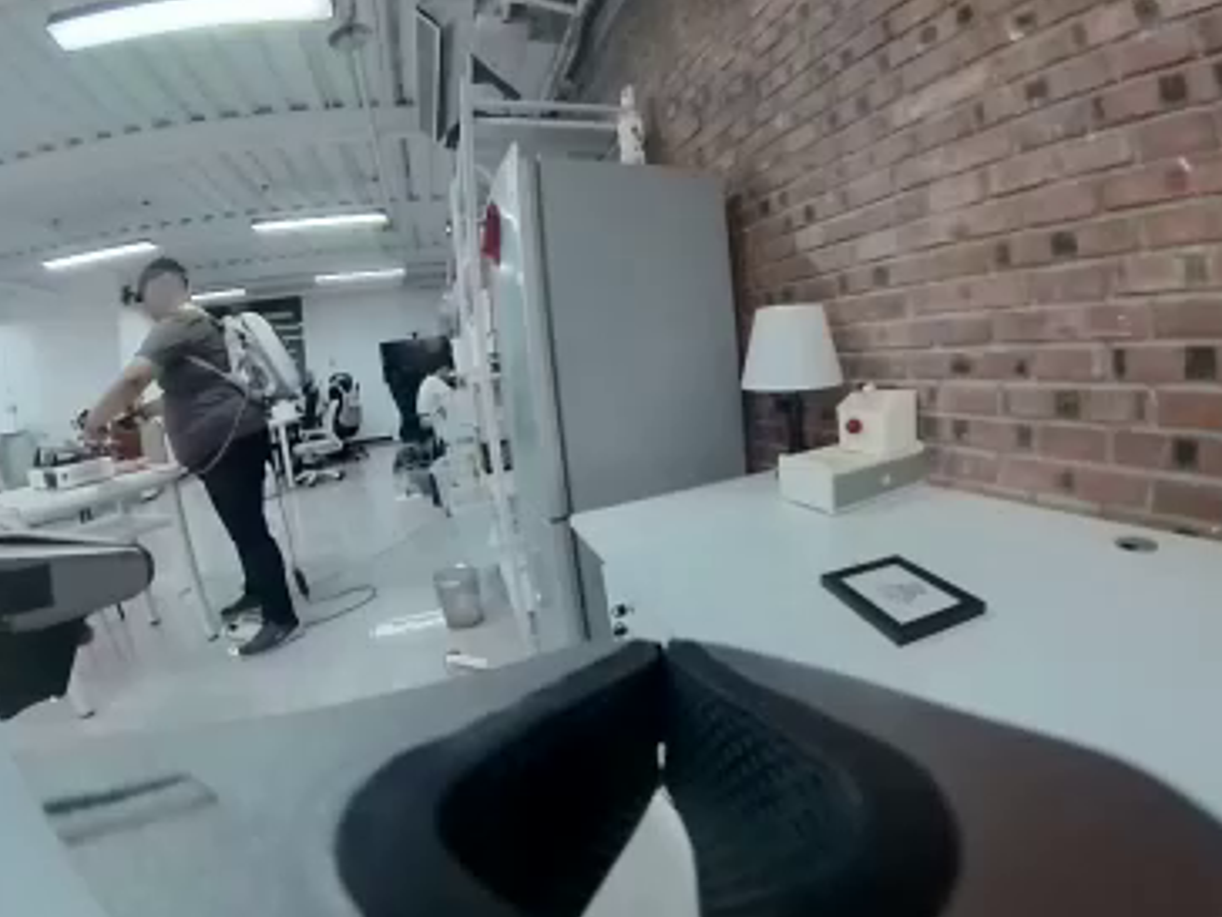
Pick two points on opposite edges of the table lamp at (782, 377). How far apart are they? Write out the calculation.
Physical size ~ 19.6 cm
Edges: (743, 377), (840, 377)
Apparent size = 840 - 743 = 97 px
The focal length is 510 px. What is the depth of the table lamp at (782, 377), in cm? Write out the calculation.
Distance = focal length * physical size / apparent size = 510 * 19.6 / 97 = 103.1 cm
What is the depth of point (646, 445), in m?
1.191
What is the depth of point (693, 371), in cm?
124.2
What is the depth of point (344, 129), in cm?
280.9
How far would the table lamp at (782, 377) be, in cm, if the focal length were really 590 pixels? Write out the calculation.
Distance = focal length * physical size / apparent size = 590 * 19.6 / 97 = 119.2 cm
